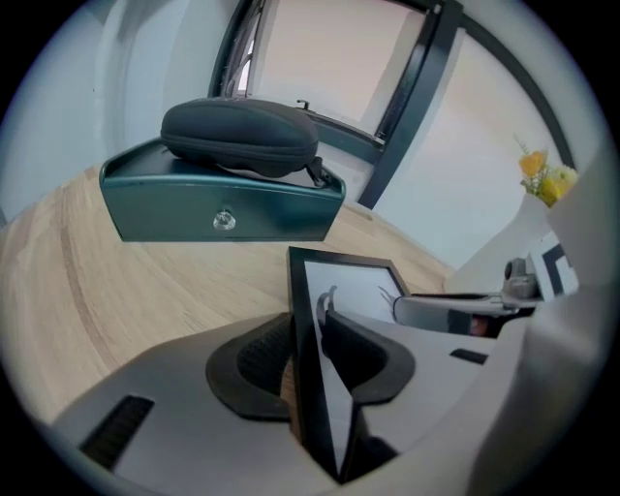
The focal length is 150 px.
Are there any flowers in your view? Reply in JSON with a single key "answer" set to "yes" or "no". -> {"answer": "yes"}
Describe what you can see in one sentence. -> A black zippered case rests on a dark green box with a clear knob on a light wooden surface, while gripper fingers in front are around a black-framed object, with yellow flowers off to the right.
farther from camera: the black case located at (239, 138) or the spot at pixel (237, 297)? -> The spot at pixel (237, 297).
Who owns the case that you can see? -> I can't tell from the photo who owns it.
